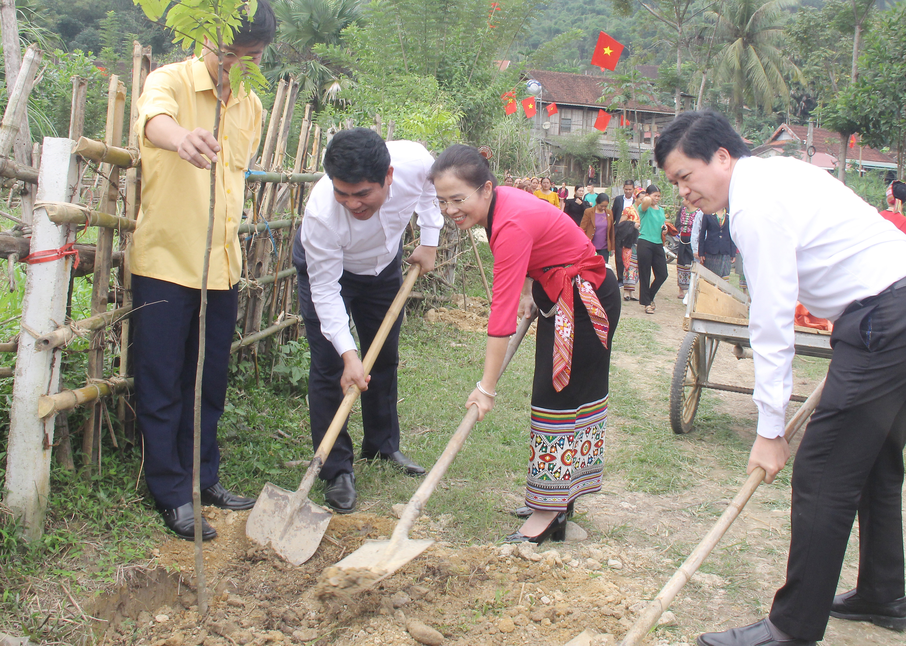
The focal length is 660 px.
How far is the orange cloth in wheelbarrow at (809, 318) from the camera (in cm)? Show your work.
Edges: (795, 308), (831, 330)
Actual size ≈ 26.3 cm
Size in pixels = √((831 - 795)² + (330 - 308)²) = 42 px
Depth = focal length × actual size / size in pixels = 660 × 26.3 / 42 = 413.3 cm
